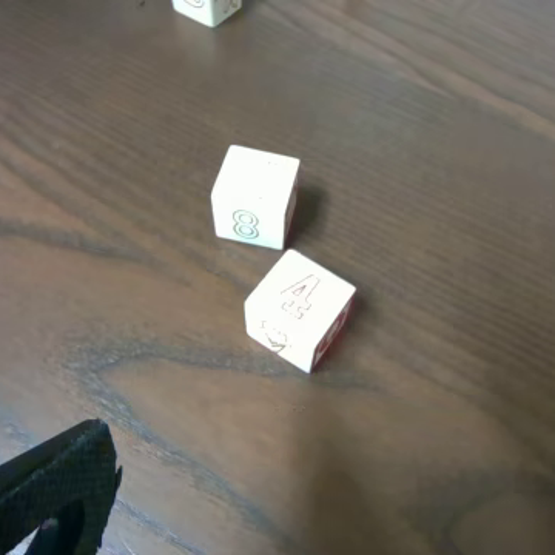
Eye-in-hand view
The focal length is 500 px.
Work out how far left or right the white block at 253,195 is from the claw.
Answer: Around 3.8 cm to the left.
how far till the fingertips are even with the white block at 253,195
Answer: Estimated 11.9 cm.
